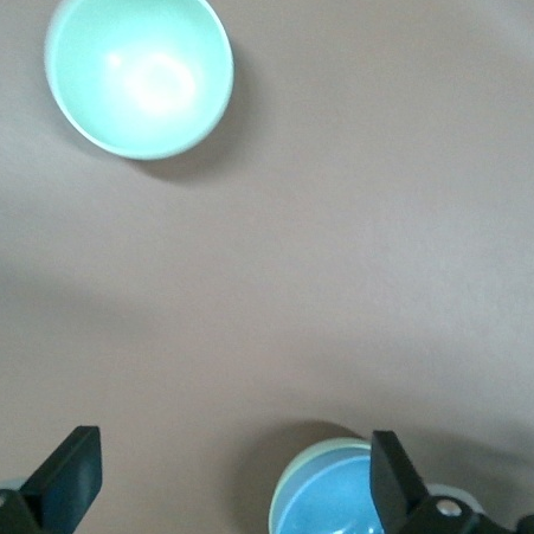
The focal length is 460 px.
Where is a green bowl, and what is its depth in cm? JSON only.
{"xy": [139, 62], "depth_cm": 37.9}
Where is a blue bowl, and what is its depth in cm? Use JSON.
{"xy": [323, 515], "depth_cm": 40.4}
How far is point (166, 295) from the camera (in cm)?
40.6
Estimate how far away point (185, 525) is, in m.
0.42
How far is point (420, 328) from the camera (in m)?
0.42
